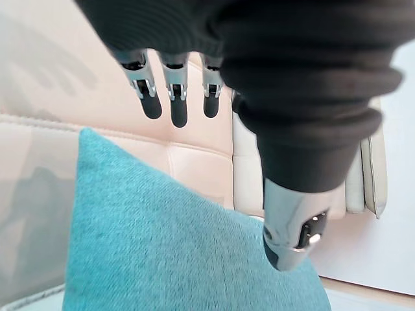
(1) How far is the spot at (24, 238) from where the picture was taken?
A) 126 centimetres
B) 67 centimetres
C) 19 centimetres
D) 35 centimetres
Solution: C
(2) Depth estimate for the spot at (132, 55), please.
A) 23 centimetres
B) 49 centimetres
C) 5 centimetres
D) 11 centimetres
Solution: D
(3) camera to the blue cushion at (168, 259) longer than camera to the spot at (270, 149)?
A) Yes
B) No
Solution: A
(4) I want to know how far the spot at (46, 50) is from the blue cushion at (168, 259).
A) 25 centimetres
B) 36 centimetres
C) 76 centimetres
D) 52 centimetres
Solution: A
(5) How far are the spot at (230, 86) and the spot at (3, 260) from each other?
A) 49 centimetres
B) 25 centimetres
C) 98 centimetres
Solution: B
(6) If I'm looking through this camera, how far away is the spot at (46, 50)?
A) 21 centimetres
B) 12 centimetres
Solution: A
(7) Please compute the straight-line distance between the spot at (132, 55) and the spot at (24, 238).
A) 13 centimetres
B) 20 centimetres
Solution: B
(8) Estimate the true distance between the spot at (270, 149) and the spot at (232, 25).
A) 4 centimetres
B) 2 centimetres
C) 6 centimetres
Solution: A
